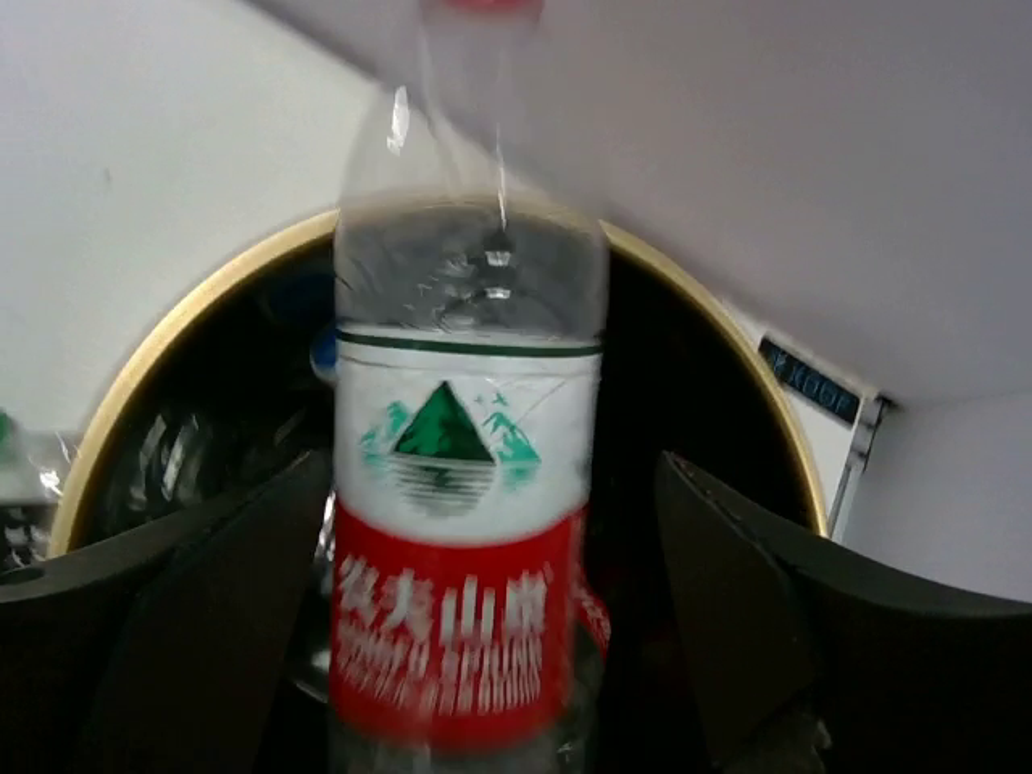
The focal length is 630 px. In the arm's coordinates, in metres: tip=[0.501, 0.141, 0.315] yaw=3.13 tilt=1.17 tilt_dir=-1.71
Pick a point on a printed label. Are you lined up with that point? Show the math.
Printed label: at (463, 460)
Going straight down, the gripper lands at: (489, 466)
Error right in the picture ≈ -0.009 m
Error up in the picture ≈ -0.001 m
Picture right, in the arm's axes = (cos(yaw), sin(yaw)) = (cos(3.13), sin(3.13)) = (-1.000, 0.012)
Picture up, in the arm's axes = (-sin(yaw), cos(yaw)) = (-0.012, -1.000)
Move = error right · picture right + error up · picture up = -0.009 · (-1.000, 0.012) + (-0.001) · (-0.012, -1.000) = (0.009, 0.001) m
Goal = tip + move = (0.501, 0.141) + (0.009, 0.001) = (0.510, 0.142) m
Distance to move = √(0.009² + 0.001²) = 0.009 m
Lined up (within 0.02 m)? 0.009 < 0.02, so yes
